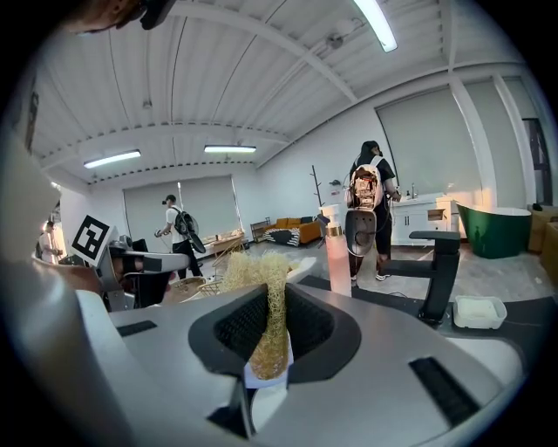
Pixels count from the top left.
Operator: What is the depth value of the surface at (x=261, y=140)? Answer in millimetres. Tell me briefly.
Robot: In camera coordinates, the surface at (x=261, y=140) has a depth of 3270 millimetres.
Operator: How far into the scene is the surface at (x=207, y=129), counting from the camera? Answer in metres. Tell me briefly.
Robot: Measured from the camera, the surface at (x=207, y=129) is 2.029 metres away.
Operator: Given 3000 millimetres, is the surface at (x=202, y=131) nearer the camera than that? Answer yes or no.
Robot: Yes
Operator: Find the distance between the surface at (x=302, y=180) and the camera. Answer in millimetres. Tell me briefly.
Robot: The surface at (x=302, y=180) is at a depth of 3378 millimetres.
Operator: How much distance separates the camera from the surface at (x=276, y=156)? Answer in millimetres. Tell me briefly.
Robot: Relative to the camera, the surface at (x=276, y=156) sits at a depth of 3922 millimetres.
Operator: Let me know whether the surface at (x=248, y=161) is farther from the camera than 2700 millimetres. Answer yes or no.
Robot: Yes
